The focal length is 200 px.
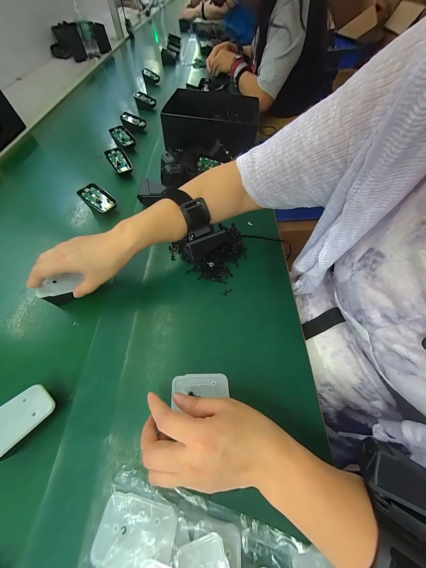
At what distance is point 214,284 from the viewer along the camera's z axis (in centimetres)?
32.9

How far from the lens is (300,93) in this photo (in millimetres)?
1048

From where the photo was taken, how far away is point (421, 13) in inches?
53.92

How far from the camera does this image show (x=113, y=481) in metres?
0.197

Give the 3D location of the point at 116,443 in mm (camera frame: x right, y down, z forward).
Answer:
(-105, 174, 214)

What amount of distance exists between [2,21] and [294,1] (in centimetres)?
112.0

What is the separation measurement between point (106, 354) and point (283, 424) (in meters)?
0.239

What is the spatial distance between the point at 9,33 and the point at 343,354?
5.342ft

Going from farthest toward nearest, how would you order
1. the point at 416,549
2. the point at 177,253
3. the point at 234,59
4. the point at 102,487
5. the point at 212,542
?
the point at 234,59 > the point at 177,253 > the point at 102,487 > the point at 212,542 > the point at 416,549

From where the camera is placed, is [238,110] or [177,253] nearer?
[177,253]

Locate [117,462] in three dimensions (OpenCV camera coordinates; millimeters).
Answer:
(-100, 187, 206)

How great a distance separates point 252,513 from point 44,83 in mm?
1453

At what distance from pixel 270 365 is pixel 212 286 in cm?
14.8

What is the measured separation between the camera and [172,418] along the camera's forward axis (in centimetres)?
17.7

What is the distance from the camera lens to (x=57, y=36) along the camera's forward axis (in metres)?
0.889

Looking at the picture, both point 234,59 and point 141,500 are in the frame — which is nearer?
point 141,500

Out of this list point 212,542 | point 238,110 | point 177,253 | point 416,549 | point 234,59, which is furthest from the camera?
point 234,59

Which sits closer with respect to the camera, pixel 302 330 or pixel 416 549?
pixel 416 549

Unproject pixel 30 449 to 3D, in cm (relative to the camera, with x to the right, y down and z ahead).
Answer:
(-20.5, 18.6, 22.1)

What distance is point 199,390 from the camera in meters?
0.242

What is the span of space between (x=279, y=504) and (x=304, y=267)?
0.820ft

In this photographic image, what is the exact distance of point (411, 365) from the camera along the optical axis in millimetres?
163

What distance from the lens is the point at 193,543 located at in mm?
170
